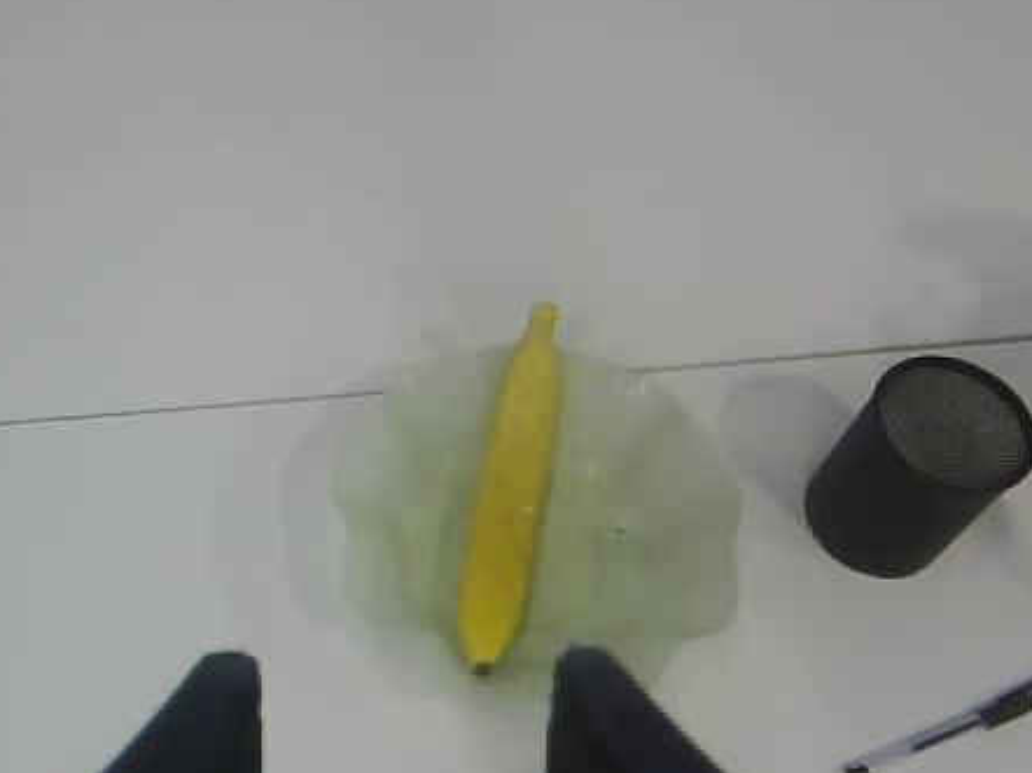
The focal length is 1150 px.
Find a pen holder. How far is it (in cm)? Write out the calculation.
Position in the image: (939, 440)
Opposite edges: (829, 551), (999, 381)
Apparent span = √((999 − 829)² + (551 − 381)²) = 240 px
Actual span ≈ 12.5 cm
Depth = focal length × actual span ÷ apparent span = 1150 × 12.5 ÷ 240 = 59.9 cm
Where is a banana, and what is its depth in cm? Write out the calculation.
Position in the image: (526, 416)
Opposite edges: (480, 674), (544, 303)
Apparent span = √((544 − 480)² + (674 − 303)²) = 376 px
Actual span ≈ 19.7 cm
Depth = focal length × actual span ÷ apparent span = 1150 × 19.7 ÷ 376 = 60.3 cm
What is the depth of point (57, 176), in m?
0.781
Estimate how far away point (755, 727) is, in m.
0.600
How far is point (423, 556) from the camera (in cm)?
63.8
